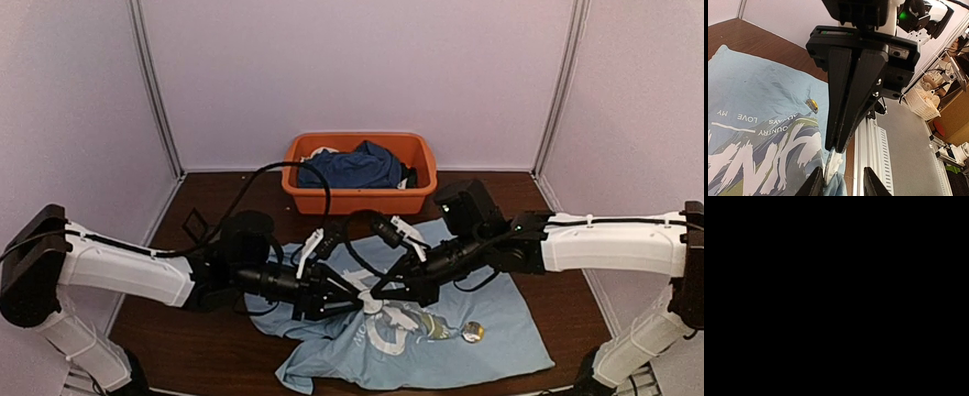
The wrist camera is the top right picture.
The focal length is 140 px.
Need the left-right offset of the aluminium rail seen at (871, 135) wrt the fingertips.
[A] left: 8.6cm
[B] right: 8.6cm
B
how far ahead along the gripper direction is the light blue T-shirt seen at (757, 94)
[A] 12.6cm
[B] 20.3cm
B
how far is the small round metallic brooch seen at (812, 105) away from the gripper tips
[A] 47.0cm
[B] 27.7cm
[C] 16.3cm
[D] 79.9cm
B
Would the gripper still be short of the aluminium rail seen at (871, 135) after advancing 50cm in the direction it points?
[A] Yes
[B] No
B
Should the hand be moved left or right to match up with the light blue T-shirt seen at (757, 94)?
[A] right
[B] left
B
